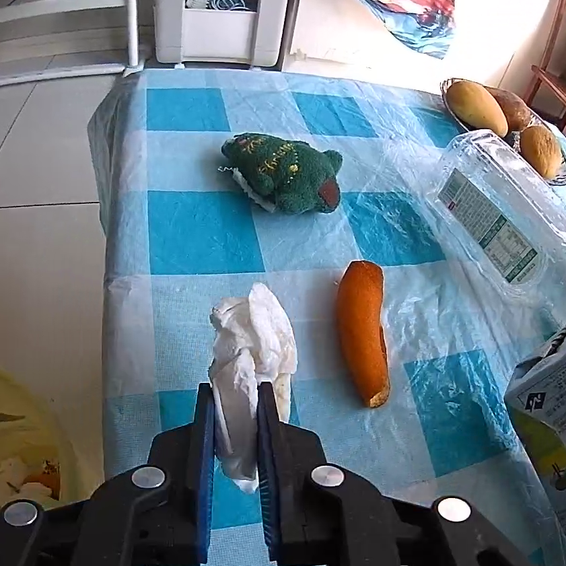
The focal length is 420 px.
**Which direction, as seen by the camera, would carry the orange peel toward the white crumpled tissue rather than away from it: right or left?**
left

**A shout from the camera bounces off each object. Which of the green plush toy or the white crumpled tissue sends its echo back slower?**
the green plush toy

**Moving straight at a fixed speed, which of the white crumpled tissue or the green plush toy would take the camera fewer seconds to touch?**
the white crumpled tissue

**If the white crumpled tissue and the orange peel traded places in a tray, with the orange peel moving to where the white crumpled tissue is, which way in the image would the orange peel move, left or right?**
left

